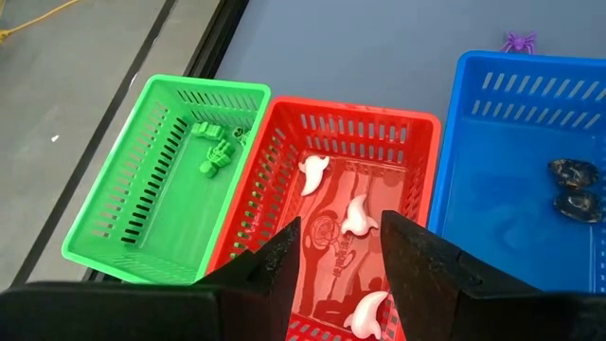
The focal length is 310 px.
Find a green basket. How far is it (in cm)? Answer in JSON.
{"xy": [144, 232], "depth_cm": 25.6}
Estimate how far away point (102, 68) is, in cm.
163.1
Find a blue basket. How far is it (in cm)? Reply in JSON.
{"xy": [526, 117], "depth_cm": 21.5}
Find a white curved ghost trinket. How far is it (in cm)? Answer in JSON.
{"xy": [314, 166], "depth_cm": 23.8}
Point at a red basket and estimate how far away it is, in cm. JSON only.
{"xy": [377, 141], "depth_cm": 21.4}
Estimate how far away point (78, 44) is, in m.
1.764
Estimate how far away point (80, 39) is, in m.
1.777
